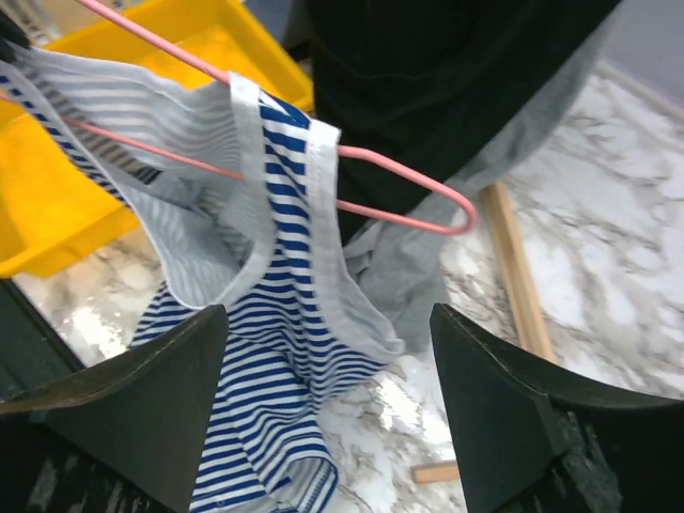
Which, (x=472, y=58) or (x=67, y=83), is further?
(x=472, y=58)

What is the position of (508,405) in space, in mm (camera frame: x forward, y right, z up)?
(80, 31, -28)

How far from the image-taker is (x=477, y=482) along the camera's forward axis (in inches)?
3.90

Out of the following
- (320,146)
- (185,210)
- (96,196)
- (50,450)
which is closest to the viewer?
(50,450)

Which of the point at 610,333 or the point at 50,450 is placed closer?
the point at 50,450

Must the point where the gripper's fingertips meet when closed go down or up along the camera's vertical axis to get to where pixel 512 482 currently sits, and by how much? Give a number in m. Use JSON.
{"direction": "down", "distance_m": 0.023}

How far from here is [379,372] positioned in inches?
16.45

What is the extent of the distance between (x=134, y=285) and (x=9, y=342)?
5.12 inches

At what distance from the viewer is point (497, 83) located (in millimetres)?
340

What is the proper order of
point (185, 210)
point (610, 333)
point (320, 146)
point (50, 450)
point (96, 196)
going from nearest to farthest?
point (50, 450), point (320, 146), point (185, 210), point (610, 333), point (96, 196)

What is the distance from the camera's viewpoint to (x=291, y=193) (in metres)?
0.19

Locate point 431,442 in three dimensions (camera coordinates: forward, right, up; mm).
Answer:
(396, 82, -174)

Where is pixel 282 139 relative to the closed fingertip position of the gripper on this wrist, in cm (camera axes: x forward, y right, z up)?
(2.6, -2.0, 6.9)

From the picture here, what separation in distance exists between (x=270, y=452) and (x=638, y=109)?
61.4 cm

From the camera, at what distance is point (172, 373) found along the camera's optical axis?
10.1 centimetres

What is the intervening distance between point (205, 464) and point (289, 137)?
0.29m

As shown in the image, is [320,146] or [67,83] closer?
[320,146]

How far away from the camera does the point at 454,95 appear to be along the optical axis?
1.120 feet

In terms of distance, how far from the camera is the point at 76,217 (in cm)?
47.0

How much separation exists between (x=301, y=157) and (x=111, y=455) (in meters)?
0.13

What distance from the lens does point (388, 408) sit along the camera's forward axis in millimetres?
406

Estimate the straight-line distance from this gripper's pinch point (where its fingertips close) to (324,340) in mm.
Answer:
109

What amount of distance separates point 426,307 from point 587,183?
0.27 m

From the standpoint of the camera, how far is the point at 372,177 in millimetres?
382

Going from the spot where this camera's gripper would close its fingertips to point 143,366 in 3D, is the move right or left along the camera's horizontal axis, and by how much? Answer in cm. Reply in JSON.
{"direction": "left", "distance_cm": 3.8}

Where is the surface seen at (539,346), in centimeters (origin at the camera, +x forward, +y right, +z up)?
(39.2, 18.3, -8.3)

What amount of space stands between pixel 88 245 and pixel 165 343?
1.300 feet
